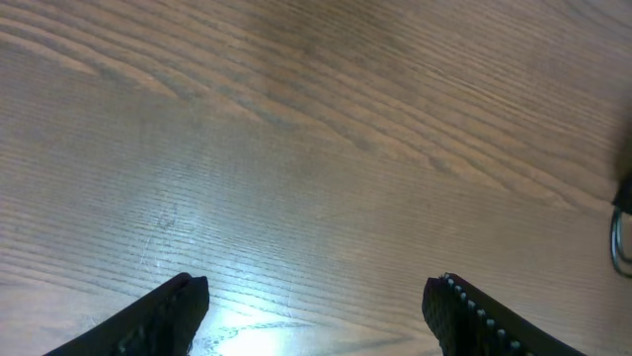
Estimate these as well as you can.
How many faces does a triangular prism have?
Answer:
A triangular prism has five faces.
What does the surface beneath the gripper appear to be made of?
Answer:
It appears to be wood.
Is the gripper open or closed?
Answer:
The gripper is open.
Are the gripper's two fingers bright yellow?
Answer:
No, they are black.
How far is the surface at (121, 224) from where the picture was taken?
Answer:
27.2 centimetres
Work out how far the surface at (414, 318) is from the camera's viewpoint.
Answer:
34.6 centimetres
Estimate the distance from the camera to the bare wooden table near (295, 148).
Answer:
29.4 centimetres
